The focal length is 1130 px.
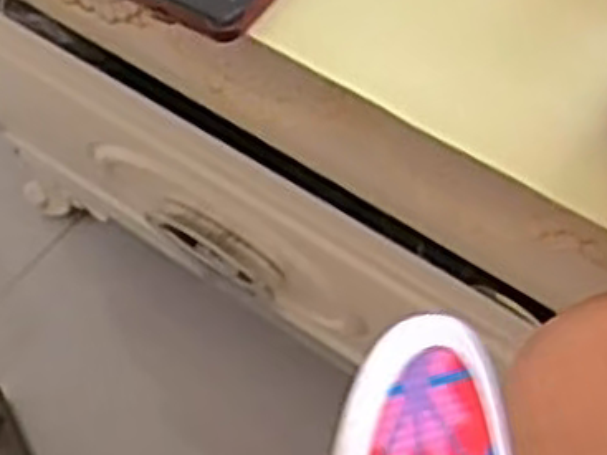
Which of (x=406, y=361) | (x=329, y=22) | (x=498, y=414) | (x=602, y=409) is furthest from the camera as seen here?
(x=329, y=22)

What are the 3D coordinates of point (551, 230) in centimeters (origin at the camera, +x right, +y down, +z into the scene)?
(10.4, 0.2, 46.9)

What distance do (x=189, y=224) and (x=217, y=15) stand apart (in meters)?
0.283

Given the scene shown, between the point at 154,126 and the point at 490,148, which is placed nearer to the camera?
the point at 490,148

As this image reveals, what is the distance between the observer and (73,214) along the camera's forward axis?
107.2 cm

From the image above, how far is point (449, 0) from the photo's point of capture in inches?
19.83

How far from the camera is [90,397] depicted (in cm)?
111.5

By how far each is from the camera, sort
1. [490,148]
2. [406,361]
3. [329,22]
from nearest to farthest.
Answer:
[406,361]
[490,148]
[329,22]

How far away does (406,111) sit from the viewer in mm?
469

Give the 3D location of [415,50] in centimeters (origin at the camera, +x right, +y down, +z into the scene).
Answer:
(4.9, -7.8, 49.2)

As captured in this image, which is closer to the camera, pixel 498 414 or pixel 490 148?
pixel 498 414

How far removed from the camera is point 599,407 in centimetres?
39.1

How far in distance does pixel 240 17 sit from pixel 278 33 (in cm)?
1.8

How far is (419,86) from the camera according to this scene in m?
0.478

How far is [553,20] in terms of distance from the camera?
1.590 feet

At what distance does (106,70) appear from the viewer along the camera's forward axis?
2.446ft

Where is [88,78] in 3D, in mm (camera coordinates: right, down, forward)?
(-141, -99, 763)

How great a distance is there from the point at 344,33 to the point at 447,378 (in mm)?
265

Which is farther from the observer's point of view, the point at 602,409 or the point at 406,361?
the point at 602,409

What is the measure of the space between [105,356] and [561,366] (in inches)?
32.77

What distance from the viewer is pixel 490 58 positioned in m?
0.482

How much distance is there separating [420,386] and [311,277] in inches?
18.24

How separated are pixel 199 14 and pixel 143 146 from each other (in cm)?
26.8
